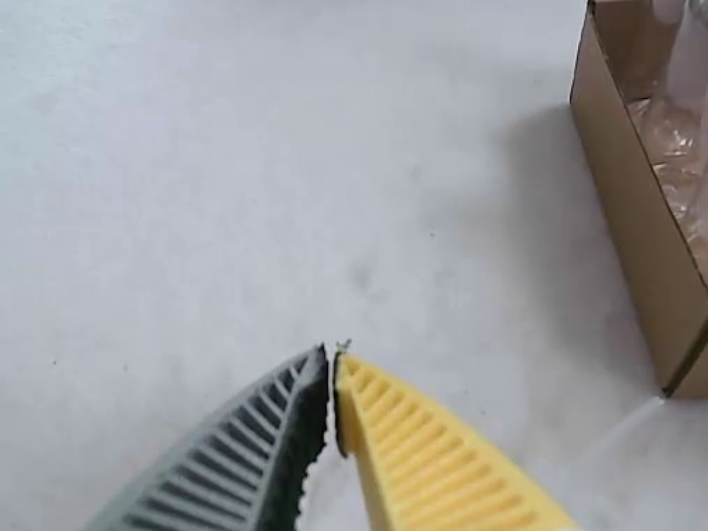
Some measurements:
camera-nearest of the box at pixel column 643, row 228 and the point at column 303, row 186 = the box at pixel column 643, row 228
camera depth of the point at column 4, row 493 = 25.0 cm
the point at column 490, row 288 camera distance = 28.9 cm
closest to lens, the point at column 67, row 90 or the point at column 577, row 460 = the point at column 577, row 460
